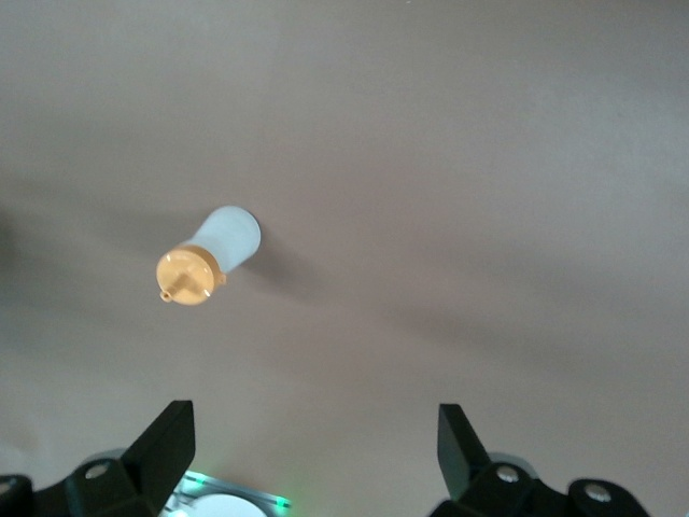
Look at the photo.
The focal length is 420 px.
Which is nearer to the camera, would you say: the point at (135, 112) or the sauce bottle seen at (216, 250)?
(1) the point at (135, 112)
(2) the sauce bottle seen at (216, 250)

(2)

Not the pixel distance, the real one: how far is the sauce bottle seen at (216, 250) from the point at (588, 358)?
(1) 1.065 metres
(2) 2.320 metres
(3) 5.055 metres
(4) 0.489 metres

(4)

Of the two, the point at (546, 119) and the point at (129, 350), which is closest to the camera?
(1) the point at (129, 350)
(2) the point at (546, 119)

(2)

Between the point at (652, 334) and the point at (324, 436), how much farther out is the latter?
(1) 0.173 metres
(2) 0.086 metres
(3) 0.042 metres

(2)

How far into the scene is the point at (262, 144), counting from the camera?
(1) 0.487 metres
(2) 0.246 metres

(1)

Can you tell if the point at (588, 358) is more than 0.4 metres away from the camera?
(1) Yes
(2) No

(1)

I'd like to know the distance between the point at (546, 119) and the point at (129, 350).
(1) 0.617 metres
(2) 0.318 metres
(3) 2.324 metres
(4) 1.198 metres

(1)

